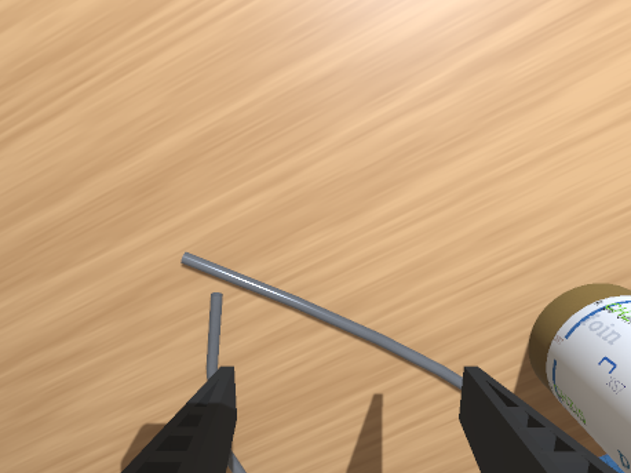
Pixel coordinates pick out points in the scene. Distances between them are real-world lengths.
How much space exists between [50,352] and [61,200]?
0.231ft

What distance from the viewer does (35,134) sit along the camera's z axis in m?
0.167

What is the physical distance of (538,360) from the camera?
0.180 m

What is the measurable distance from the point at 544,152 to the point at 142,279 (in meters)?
0.175

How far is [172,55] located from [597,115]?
0.167m

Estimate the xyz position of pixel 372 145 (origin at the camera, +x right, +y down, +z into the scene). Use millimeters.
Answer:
(23, -36, 168)

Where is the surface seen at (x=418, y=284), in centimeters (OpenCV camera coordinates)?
(4.4, 2.1, 18.1)

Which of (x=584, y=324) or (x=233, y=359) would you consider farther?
(x=233, y=359)

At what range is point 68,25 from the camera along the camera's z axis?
158mm

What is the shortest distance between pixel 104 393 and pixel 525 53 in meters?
0.230

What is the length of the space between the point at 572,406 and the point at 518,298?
4.4cm

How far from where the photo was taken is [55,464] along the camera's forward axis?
7.97 inches

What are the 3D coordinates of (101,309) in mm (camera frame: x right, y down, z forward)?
(-94, 32, 184)

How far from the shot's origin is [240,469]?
198 millimetres

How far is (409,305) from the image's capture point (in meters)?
0.184

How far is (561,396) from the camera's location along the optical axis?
166 millimetres

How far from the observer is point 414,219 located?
0.574 ft

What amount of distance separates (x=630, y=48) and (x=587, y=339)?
4.35 inches

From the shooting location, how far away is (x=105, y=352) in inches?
7.44
